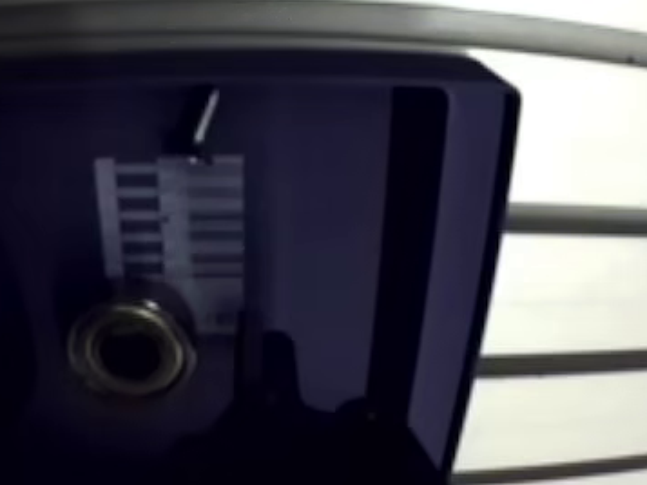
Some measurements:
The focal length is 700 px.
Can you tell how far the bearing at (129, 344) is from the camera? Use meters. 0.175 m.
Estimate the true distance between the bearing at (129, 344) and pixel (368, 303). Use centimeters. Approximately 6.4 cm.
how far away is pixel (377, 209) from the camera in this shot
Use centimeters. Somewhere near 17.2 cm.
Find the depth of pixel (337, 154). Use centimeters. 16.4 cm.
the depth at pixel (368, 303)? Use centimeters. About 18.4 cm from the camera.
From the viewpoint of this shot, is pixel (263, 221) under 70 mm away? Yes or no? No
